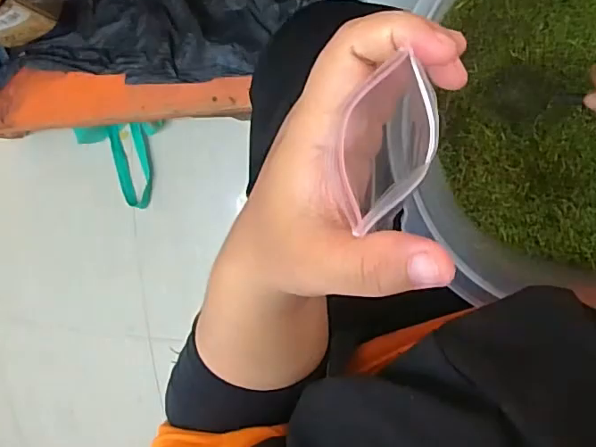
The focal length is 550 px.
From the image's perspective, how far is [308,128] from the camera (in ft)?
0.593

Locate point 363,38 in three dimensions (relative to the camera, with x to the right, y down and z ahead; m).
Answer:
(0.019, -0.058, 0.166)

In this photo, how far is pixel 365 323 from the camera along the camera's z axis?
402 mm

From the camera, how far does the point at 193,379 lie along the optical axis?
0.314 meters

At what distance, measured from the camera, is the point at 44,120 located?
1119 millimetres

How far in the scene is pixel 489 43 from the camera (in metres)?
0.383

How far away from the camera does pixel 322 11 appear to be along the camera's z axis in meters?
0.878

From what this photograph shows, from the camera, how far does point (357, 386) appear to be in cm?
25.5

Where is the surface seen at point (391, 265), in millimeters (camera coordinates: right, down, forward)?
(27, 12, 157)

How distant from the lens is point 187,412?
1.049 ft

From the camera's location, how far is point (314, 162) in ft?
0.588

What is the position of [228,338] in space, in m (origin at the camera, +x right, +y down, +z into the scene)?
(-0.035, 0.054, 0.257)
